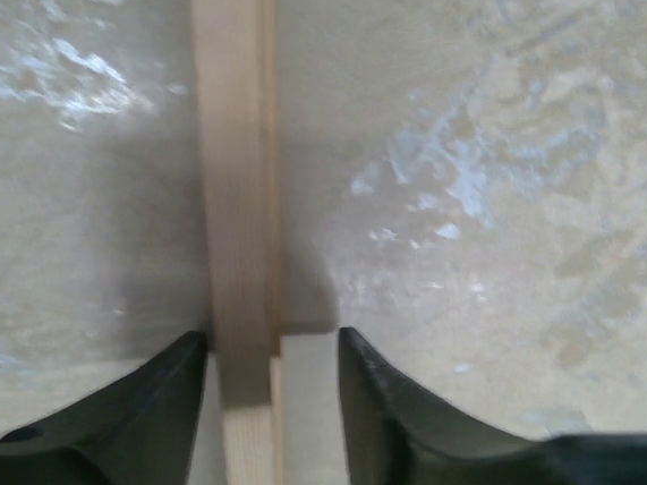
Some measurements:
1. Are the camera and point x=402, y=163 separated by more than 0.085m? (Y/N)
Y.
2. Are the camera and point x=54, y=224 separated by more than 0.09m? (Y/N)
Y.
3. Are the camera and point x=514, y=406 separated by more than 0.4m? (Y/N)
N.
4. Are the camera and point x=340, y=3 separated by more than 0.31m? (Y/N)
N.
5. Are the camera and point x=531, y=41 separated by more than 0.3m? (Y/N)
N.
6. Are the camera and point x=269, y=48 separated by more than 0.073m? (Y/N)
Y.
